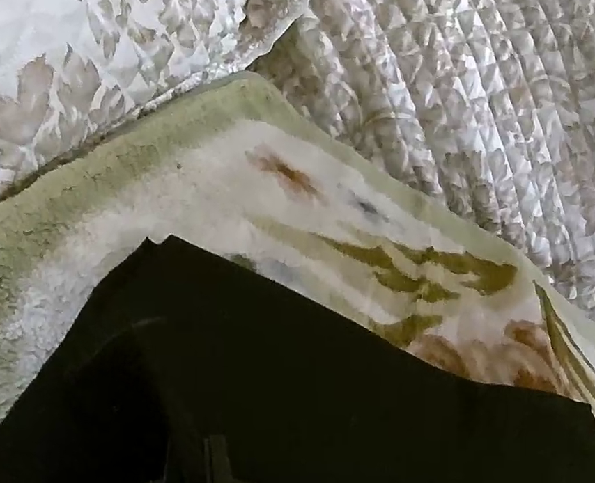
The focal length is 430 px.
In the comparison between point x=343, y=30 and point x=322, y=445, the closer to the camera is point x=322, y=445.
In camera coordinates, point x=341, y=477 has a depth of 0.139 m.
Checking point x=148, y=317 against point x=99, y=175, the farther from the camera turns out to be point x=99, y=175.
